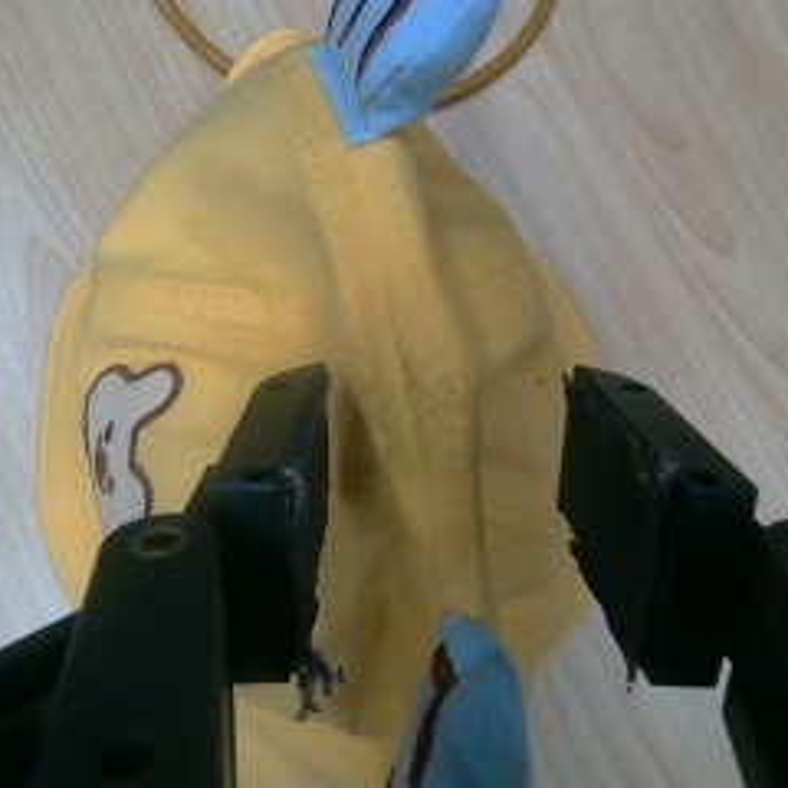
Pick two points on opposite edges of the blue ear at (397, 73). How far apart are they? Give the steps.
Actual size ≈ 2.3 cm
Endpoints: (316, 73), (461, 73)
Apparent size = 461 - 316 = 145 px
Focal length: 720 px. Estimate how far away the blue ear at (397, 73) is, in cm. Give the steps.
Depth = focal length · actual size / apparent size = 720 · 2.3 / 145 = 11.4 cm
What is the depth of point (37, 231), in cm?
23.2
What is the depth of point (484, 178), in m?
0.254
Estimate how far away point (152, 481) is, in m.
0.138
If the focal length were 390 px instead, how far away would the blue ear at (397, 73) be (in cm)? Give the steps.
Depth = focal length · actual size / apparent size = 390 · 2.3 / 145 = 6.2 cm
